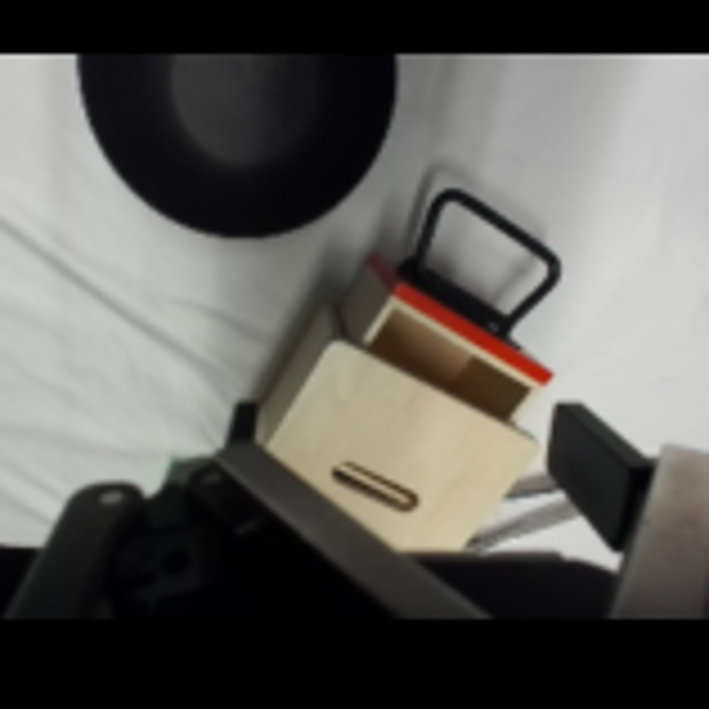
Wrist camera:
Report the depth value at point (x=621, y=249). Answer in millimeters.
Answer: approximately 433 mm
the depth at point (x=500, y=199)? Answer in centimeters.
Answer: approximately 40.6 cm
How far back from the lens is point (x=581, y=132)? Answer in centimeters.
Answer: approximately 39.4 cm
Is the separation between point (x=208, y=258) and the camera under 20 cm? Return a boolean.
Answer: false
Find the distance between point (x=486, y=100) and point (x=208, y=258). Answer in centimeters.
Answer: approximately 22.4 cm
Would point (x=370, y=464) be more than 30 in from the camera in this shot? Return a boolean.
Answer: false
